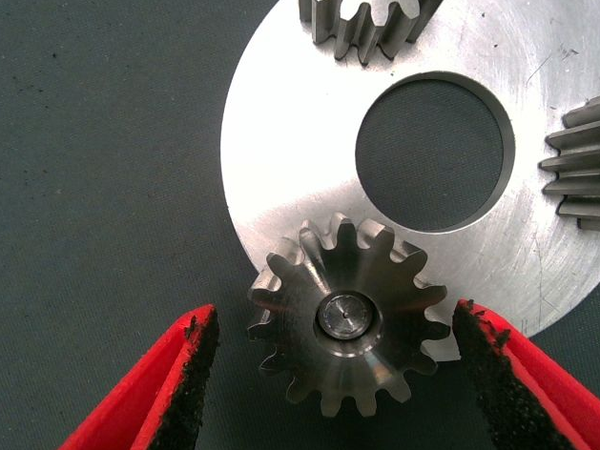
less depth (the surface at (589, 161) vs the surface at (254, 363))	surface at (589, 161)
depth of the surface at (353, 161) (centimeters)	12
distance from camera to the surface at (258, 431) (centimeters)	13
